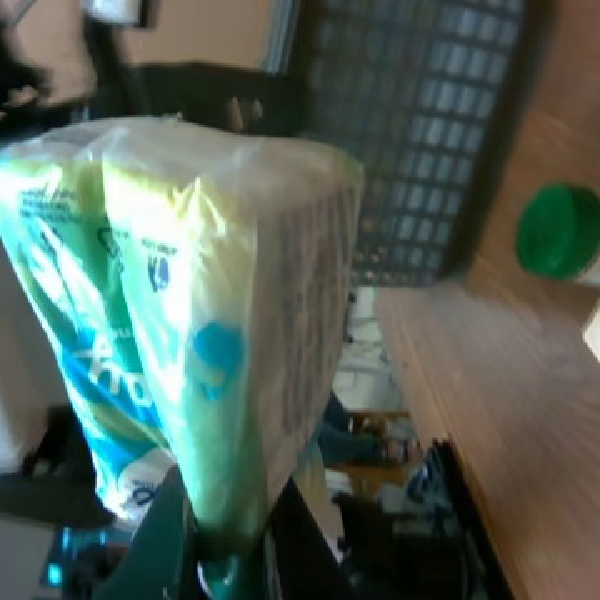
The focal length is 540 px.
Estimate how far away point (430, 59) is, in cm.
54.2
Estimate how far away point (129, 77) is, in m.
0.25
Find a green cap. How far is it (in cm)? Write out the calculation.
Pixel: (560, 234)
Edges: (548, 277), (574, 187)
Span in the image = √((574 - 548)² + (277 - 187)²) = 94 px
Physical span ≈ 6.1 cm
Depth = focal length × physical span / span in the image = 540 × 6.1 / 94 = 35.0 cm
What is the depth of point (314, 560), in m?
0.06
